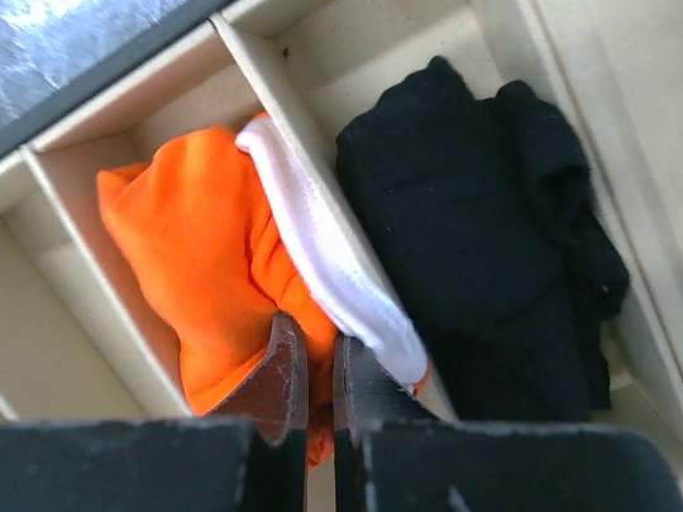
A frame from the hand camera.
How distant is point (520, 48) from the underwear near (201, 272)? (Unit: inches) No need to be exact. roughly 4 inches
Nearer to camera: the underwear near (201, 272), or point (113, 132)? the underwear near (201, 272)
Depth of point (28, 92) from the viewer? (Unit: inches) No need to be exact. roughly 6 inches
Let me check the distance from point (113, 132) to point (343, 186). (Unit: inches) No need to be exact. roughly 3 inches
